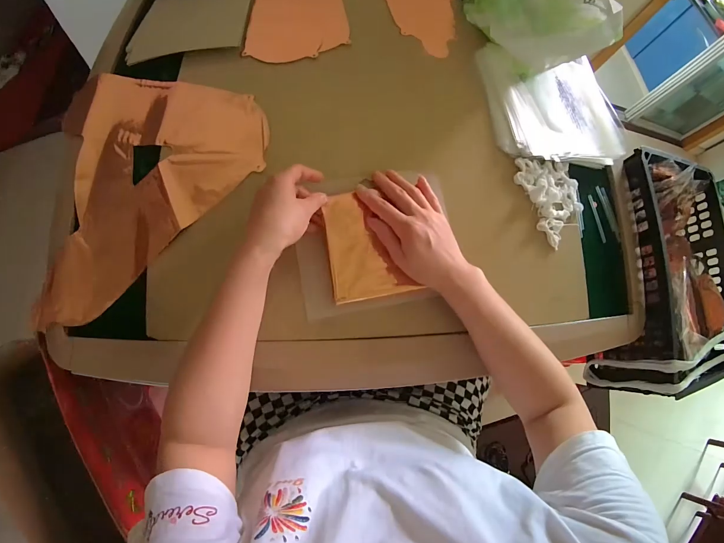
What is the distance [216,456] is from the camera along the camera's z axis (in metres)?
0.29

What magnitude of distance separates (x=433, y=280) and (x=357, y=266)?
3.44 inches

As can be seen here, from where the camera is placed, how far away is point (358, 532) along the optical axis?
0.751ft

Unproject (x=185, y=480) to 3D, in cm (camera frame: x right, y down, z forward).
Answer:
(-14.4, 16.8, 23.5)

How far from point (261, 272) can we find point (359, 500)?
220 millimetres

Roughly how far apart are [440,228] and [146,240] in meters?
0.35

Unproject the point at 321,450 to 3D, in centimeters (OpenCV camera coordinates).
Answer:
(-4.2, 18.2, 33.9)

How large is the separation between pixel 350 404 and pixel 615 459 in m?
0.37

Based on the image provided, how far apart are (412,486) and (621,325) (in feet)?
1.38

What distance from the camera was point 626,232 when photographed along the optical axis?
1.618ft

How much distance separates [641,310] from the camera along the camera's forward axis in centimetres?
47.7

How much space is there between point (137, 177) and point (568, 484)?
594 mm

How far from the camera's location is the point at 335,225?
411mm

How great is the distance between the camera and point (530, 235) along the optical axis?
466 mm

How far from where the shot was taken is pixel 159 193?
403mm

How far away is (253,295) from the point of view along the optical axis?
1.057ft

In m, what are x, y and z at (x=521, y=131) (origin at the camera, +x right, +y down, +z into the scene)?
(0.235, -0.209, 0.478)

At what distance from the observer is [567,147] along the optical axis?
0.48m
